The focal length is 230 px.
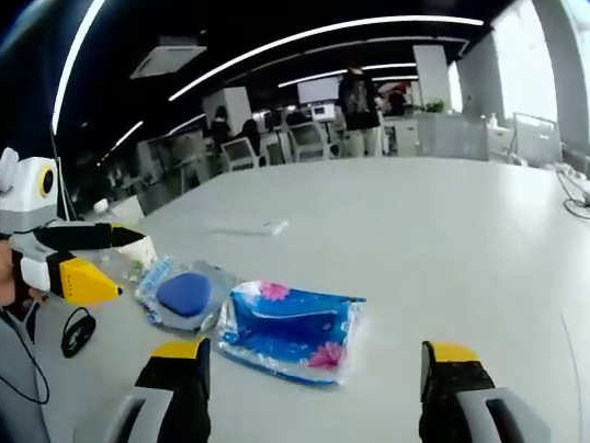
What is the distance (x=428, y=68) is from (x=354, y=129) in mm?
3505

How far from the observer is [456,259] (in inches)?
9.91

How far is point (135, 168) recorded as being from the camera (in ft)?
13.599

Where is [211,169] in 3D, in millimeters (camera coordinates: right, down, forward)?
(-1627, -1025, 4222)

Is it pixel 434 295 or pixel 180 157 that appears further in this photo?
pixel 180 157

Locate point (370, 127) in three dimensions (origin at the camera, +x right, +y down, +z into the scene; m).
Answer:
(0.822, -1.069, 2.363)

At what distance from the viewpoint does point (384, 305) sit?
22.2 centimetres

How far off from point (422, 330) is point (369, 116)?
2562 millimetres

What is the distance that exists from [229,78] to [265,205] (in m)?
5.289

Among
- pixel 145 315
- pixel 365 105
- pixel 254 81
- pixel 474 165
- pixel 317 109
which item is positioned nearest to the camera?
pixel 145 315

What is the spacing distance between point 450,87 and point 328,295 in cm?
576.4

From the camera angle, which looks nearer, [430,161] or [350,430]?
[350,430]

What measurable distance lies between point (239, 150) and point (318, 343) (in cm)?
311.5

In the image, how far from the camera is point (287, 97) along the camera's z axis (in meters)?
3.322

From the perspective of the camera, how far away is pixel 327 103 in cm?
307.8

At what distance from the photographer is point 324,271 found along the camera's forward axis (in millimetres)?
301

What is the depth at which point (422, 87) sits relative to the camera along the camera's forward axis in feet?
12.884

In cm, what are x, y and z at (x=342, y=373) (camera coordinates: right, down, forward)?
(3.9, 12.8, 16.2)

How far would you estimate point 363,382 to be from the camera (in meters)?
0.151

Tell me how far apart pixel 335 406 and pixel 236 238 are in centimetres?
36.2

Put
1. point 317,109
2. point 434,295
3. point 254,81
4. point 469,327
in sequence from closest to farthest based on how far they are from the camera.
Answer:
point 469,327 < point 434,295 < point 317,109 < point 254,81

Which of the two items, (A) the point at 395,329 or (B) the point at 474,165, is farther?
(B) the point at 474,165

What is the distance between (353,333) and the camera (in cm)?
20.1
